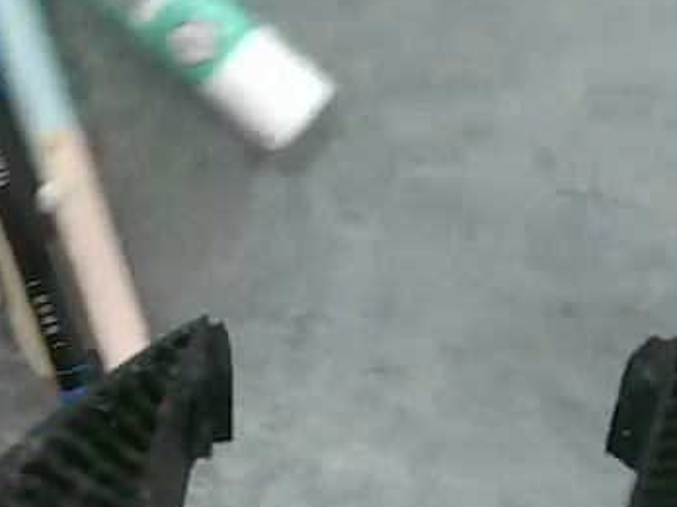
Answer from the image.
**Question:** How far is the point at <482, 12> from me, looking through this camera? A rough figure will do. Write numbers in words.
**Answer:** Twenty-one centimetres.

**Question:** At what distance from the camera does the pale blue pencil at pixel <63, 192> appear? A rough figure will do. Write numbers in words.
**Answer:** Twenty centimetres.

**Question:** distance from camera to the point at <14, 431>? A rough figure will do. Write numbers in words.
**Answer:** Twenty-two centimetres.

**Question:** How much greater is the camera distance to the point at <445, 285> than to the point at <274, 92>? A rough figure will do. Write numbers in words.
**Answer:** Three centimetres.

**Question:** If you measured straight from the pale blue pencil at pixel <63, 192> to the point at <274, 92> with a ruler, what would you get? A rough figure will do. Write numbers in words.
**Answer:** Five centimetres.

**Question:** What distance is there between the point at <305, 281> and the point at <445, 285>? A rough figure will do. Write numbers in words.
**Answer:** Three centimetres.

